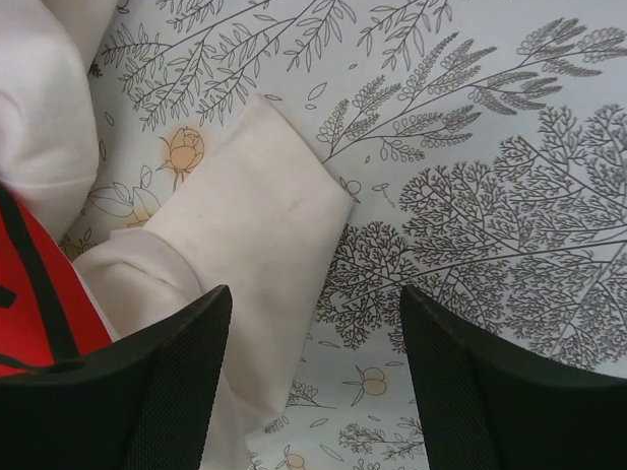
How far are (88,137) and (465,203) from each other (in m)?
0.152

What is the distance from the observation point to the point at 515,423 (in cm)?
6.1

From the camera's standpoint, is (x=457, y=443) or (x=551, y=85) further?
(x=551, y=85)

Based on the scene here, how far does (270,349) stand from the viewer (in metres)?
0.190

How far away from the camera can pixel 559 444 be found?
0.055 metres

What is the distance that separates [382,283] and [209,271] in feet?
0.258

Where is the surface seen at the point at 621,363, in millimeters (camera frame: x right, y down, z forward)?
(122, 51, 153)

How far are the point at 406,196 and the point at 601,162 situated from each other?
2.67 inches

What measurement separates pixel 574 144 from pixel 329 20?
3.87 inches

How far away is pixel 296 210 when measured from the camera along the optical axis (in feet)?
0.558

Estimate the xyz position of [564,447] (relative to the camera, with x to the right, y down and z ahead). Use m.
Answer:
(0.035, 0.030, 0.054)

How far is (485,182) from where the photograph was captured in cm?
14.9

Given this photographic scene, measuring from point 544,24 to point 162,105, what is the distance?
0.148m

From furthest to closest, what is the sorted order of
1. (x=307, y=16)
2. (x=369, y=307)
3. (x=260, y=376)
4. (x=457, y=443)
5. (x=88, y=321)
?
(x=260, y=376), (x=369, y=307), (x=307, y=16), (x=88, y=321), (x=457, y=443)

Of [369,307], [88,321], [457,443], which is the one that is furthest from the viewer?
[369,307]

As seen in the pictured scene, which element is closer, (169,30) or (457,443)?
(457,443)

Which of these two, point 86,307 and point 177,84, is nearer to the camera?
point 86,307

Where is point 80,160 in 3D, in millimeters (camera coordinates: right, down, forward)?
(-96, -30, 164)

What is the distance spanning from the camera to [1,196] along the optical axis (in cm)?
14.4

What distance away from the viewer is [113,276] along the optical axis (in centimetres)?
16.3

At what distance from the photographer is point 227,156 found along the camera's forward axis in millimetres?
171

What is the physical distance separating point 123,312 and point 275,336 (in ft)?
0.221

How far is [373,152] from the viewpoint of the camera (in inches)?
6.15
